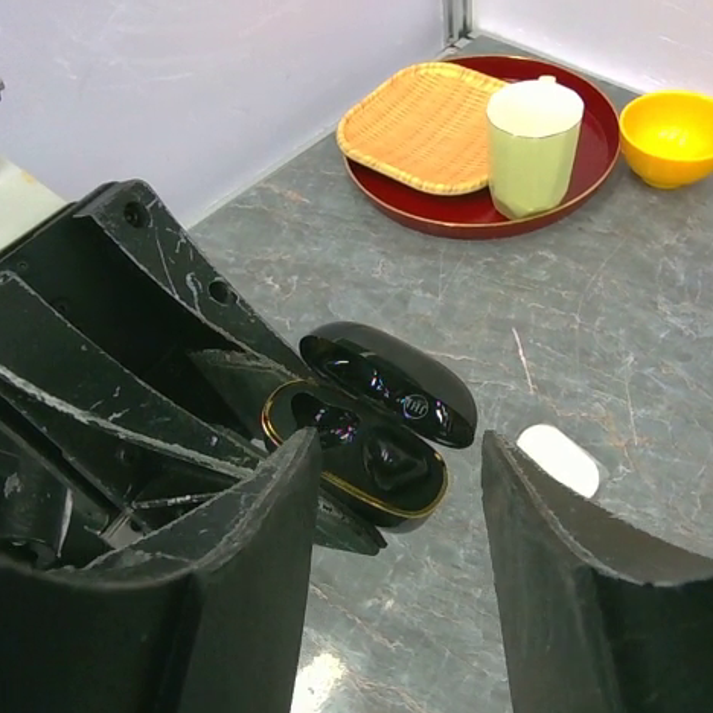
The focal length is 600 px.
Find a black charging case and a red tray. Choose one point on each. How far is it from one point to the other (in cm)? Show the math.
Black charging case: at (378, 395), depth ≈ 16.2 cm
Red tray: at (460, 217), depth ≈ 59.8 cm
Difference across the image ≈ 16.6 cm
Depth difference = 59.8 - 16.2 = 43.6 cm
Straight-line distance = √(difference across the image² + depth difference²) = √(16.6² + 43.6²) = 46.7 cm
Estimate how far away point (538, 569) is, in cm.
8.7
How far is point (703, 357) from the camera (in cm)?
49.3
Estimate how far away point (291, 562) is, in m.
0.11
